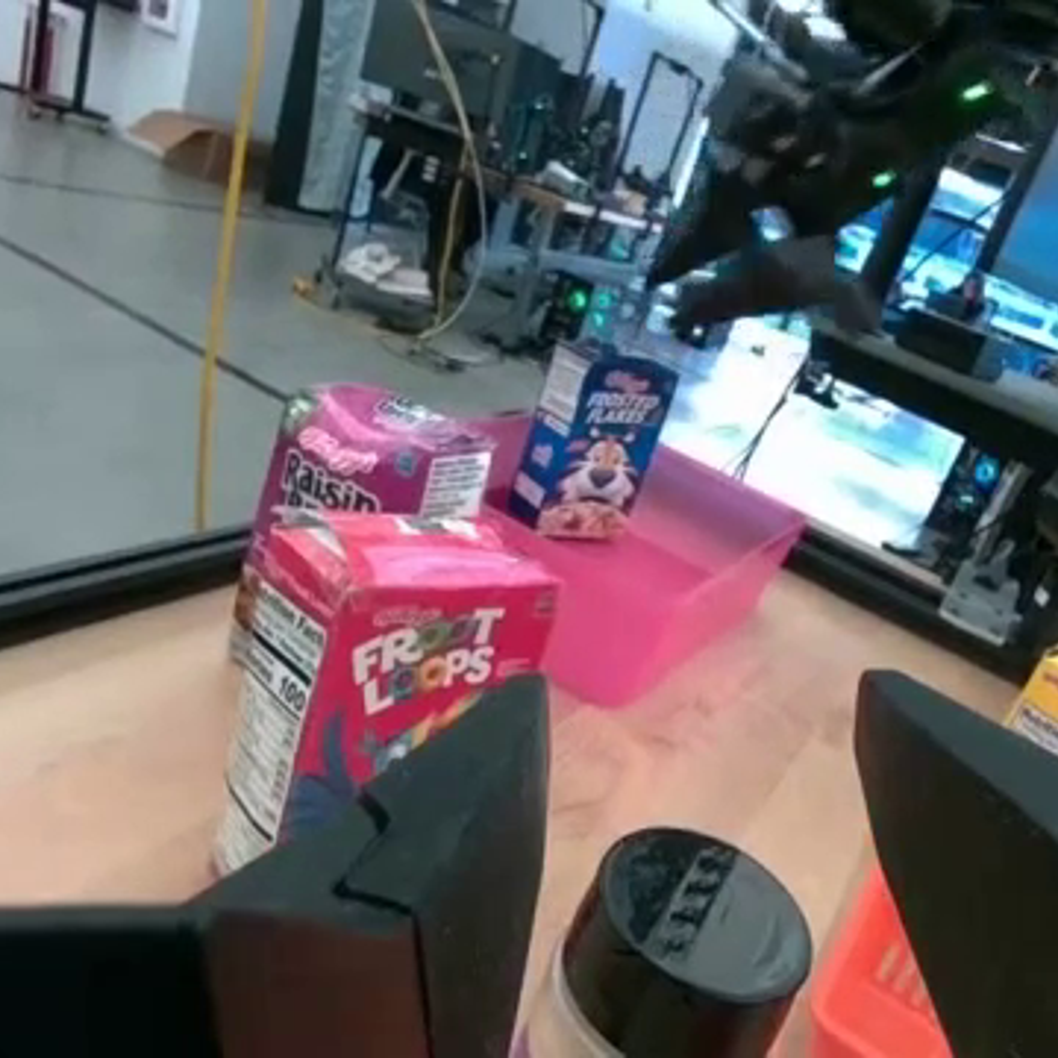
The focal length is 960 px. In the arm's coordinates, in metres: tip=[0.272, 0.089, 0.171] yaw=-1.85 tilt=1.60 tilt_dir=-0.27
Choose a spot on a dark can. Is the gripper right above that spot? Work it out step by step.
Dark can: at (683, 927)
Spot straight below the gripper: below the picture
Offset right in the picture ≈ 0.023 m
Offset up in the picture ≈ 0.034 m
Picture right, in the arm's axes = (cos(yaw), sin(yaw)) = (cos(-1.85), sin(-1.85)) = (-0.276, -0.961)
Picture up, in the arm's axes = (-sin(yaw), cos(yaw)) = (0.961, -0.276)
Move = offset right · picture right + offset up · picture up = 0.023 · (-0.276, -0.961) + 0.034 · (0.961, -0.276) = (0.026, -0.031) m
Target = tip + move = (0.272, 0.089) + (0.026, -0.031) = (0.298, 0.058) m
Distance to move = √(0.026² + (-0.031)²) = 0.040 m
Lined up (within 0.02 m)? 0.040 ≥ 0.02, so no
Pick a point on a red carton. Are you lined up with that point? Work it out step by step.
Red carton: at (380, 721)
Spot straight below the gripper: below the picture
Offset right in the picture ≈ -0.043 m
Offset up in the picture ≈ 0.129 m
Picture right, in the arm's axes = (cos(yaw), sin(yaw)) = (cos(-1.85), sin(-1.85)) = (-0.276, -0.961)
Picture up, in the arm's axes = (-sin(yaw), cos(yaw)) = (0.961, -0.276)
Move = offset right · picture right + offset up · picture up = -0.043 · (-0.276, -0.961) + 0.129 · (0.961, -0.276) = (0.136, 0.006) m
Target = tip + move = (0.272, 0.089) + (0.136, 0.006) = (0.408, 0.095) m
Distance to move = √(0.136² + 0.006²) = 0.136 m
Lined up (within 0.02 m)? 0.136 ≥ 0.02, so no
